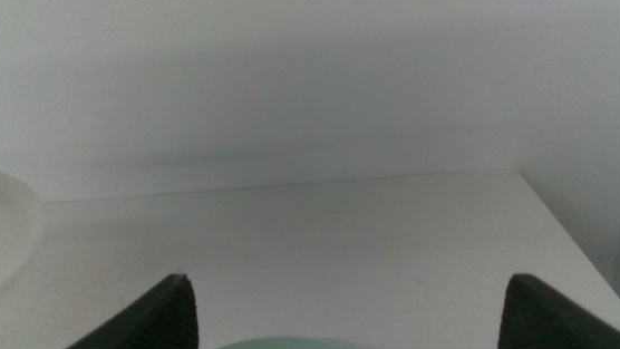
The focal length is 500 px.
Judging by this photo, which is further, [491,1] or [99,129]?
[99,129]

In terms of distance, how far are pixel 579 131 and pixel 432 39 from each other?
0.221 metres

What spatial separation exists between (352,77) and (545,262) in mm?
298

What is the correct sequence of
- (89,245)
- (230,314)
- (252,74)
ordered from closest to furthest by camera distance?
(230,314), (89,245), (252,74)

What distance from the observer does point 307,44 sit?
59.4 centimetres

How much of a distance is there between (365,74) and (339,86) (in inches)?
1.34

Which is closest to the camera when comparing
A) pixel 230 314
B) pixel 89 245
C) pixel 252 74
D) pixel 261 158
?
pixel 230 314

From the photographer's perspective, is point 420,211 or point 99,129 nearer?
point 420,211

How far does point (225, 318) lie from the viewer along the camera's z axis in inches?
16.58

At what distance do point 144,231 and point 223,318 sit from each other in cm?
21.1

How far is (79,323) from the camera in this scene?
426 millimetres

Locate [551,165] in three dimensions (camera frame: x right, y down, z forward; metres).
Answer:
(0.309, -0.011, 0.646)

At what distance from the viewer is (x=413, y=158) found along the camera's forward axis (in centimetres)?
64.7

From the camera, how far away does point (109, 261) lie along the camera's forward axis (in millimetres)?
529

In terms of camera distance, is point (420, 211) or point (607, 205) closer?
point (420, 211)

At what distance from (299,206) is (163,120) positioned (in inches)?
8.02

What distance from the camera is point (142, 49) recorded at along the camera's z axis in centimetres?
60.3

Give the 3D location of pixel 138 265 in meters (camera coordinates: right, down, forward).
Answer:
(-0.174, 0.093, 0.514)

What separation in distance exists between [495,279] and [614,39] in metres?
0.344

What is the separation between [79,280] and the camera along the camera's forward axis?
497 mm

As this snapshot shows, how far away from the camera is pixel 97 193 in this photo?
68.1cm

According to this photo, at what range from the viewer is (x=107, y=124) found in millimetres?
642

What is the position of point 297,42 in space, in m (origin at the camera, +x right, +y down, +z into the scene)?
(-0.015, -0.154, 0.594)
